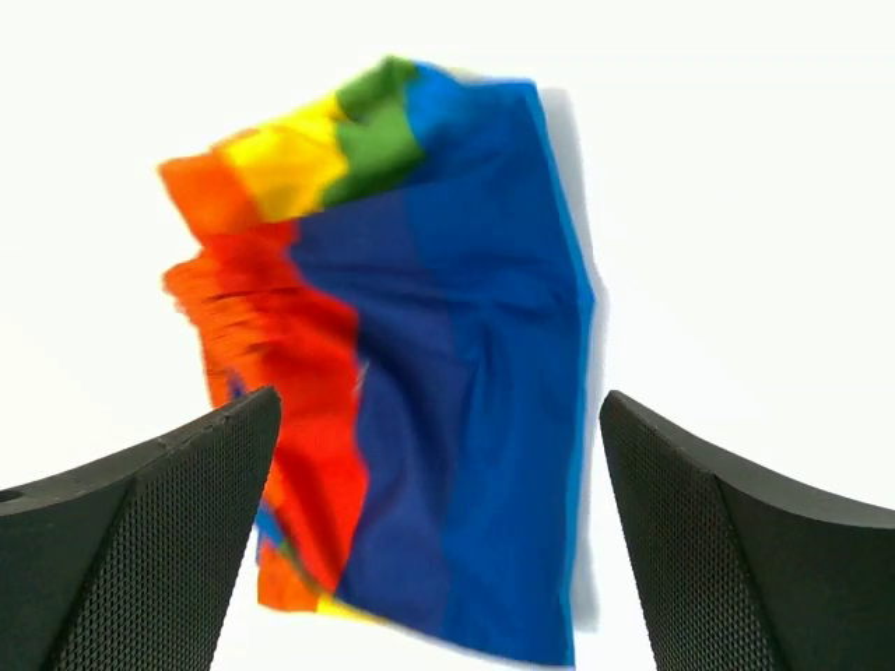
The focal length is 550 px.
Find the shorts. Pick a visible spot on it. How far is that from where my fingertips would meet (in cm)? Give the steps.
Where the fingertips would meet: pixel (438, 402), depth: about 14.9 cm
Shorts: pixel (420, 392), depth: about 28.1 cm
Forward = object depth - fingertip depth = 28.1 - 14.9 = 13.2 cm
Right of the fingertips: about -1.5 cm
Down from the fingertips: about 1.2 cm
Total distance = sqrt(forward^2 + right^2 + down^2) = sqrt(13.2^2 + (-1.5)^2 + 1.2^2) = 13.3 cm
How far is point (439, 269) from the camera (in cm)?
26.2
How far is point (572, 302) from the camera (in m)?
0.260
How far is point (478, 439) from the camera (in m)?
0.267
